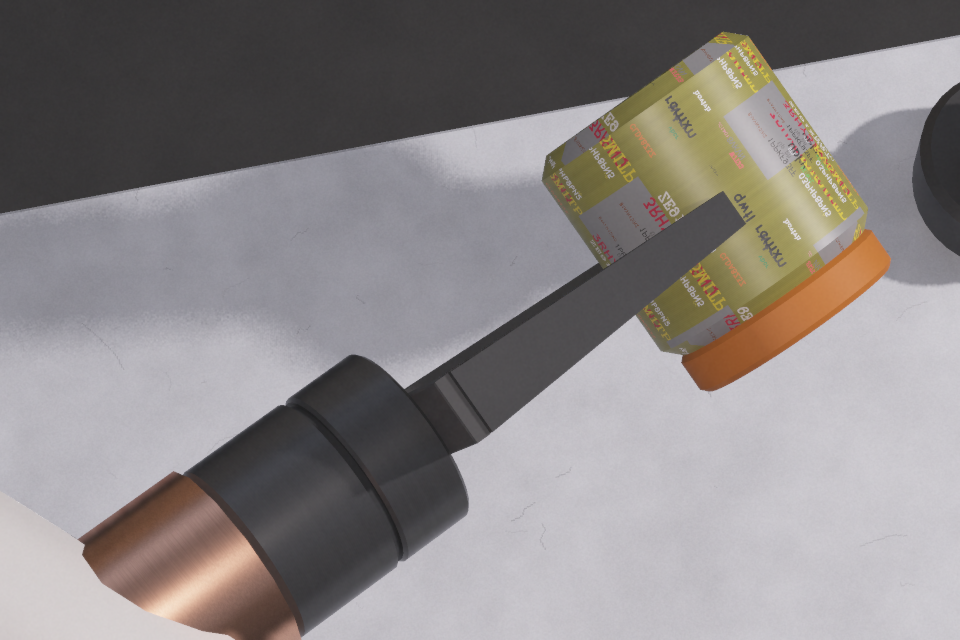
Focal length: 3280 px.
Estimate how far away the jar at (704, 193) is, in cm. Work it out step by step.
Actual size ~ 9.5 cm
Edges: (634, 93), (804, 336)
Size in pixels = sqrt((804 - 634)**2 + (336 - 93)**2) = 297 px
Depth = focal length * actual size / size in pixels = 3280 * 9.5 / 297 = 104.9 cm
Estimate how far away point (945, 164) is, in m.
1.314
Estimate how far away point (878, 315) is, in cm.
132.6
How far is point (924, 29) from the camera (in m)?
2.257
